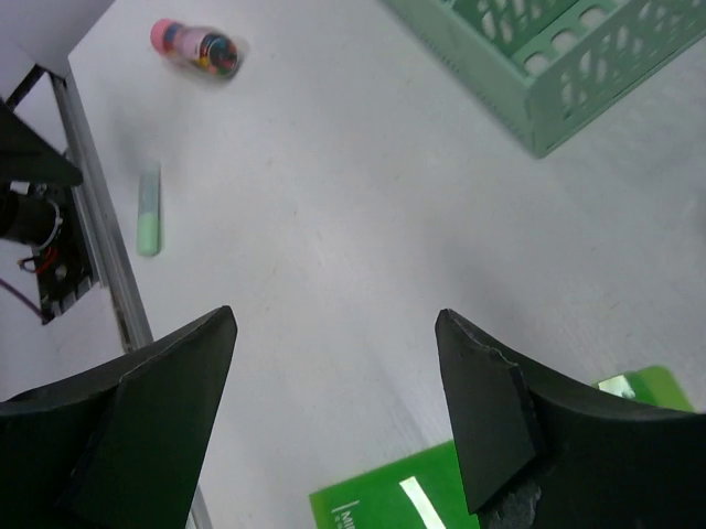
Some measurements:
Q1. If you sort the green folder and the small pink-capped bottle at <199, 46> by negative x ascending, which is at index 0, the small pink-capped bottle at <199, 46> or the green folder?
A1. the green folder

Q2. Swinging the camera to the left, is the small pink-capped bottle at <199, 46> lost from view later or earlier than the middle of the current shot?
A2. later

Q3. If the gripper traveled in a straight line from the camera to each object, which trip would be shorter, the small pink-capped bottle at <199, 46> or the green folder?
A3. the green folder

